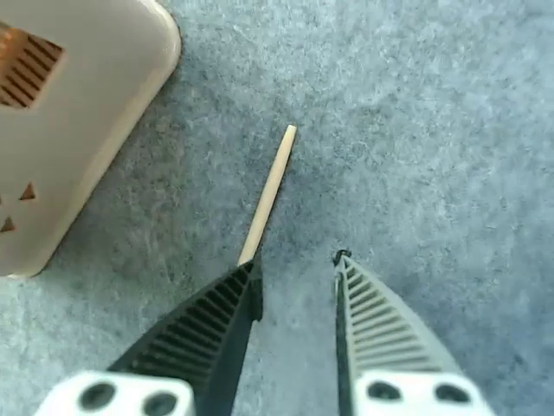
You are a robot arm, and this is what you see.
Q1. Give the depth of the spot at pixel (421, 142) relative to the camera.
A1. approximately 15.4 centimeters

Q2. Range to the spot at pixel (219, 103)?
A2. approximately 16.5 centimeters

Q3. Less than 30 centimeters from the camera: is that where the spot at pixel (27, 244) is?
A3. yep

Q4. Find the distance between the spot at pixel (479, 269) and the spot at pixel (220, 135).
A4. approximately 11.8 centimeters

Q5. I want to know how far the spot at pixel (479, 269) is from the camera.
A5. approximately 15.5 centimeters

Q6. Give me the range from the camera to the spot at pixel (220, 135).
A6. approximately 16.6 centimeters

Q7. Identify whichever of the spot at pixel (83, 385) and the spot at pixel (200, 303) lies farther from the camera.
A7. the spot at pixel (200, 303)

